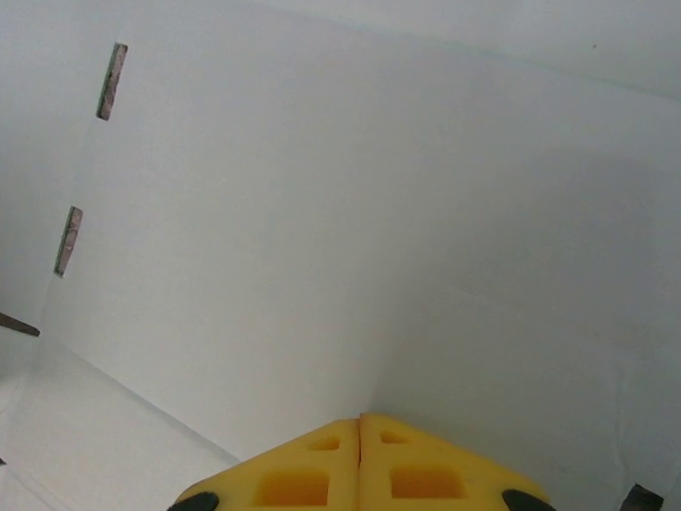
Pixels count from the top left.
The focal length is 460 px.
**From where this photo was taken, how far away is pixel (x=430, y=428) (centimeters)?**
It's roughly 9.0 cm from the lens.

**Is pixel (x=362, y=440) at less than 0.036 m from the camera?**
No

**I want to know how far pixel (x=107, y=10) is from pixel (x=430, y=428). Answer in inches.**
~5.2 in

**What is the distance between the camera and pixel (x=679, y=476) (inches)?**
Roughly 2.9 in.

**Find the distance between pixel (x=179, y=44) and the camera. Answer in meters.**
Estimated at 0.115 m.

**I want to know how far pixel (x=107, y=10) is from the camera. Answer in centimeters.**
Depth: 12.4 cm.

